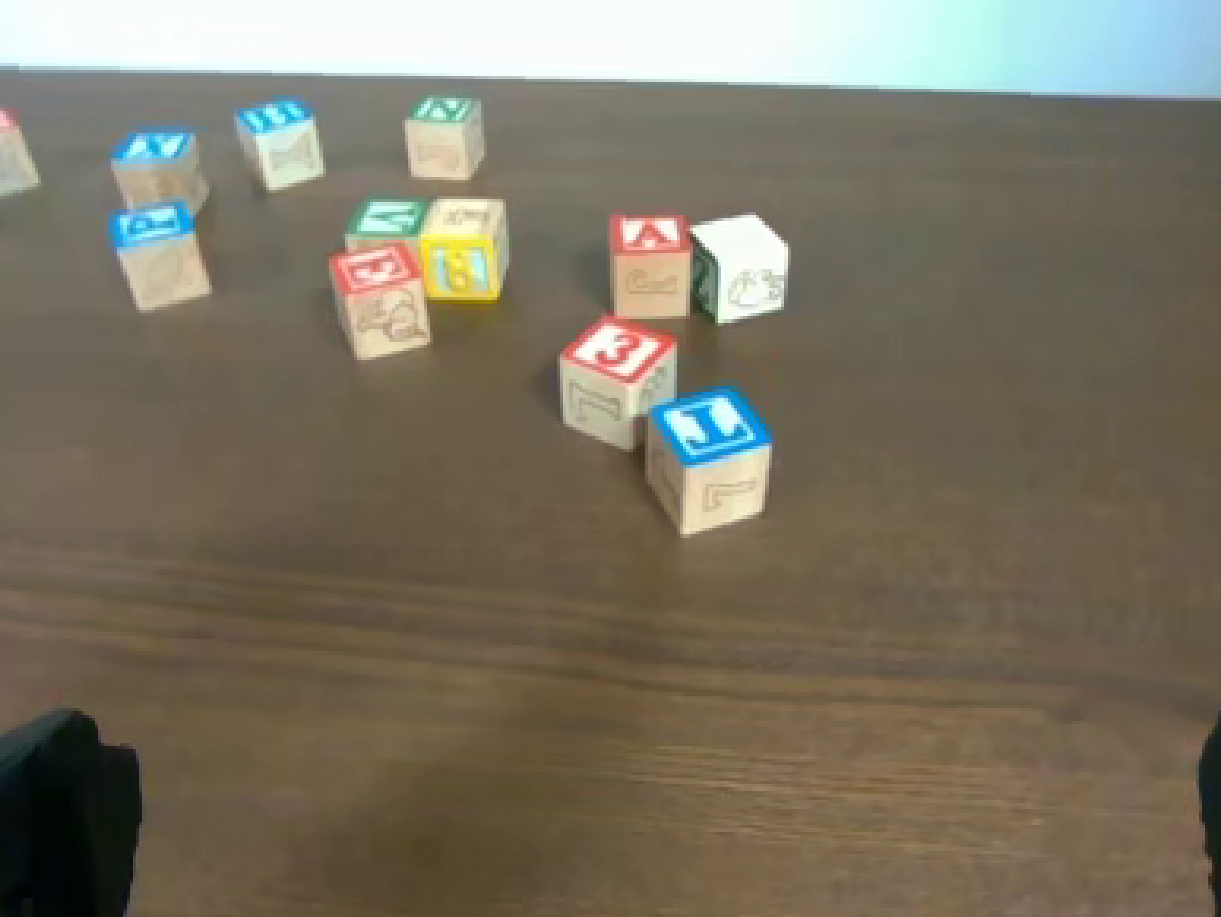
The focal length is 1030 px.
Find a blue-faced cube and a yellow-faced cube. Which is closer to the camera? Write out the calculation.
Blue-faced cube: pixel (706, 434), depth: about 31.7 cm
Yellow-faced cube: pixel (469, 260), depth: about 41.6 cm
Depths: 31.7 < 41.6
Closer to the camera: blue-faced cube
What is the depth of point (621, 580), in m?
0.31
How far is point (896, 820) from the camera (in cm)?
25.3
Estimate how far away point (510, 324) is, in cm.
41.7
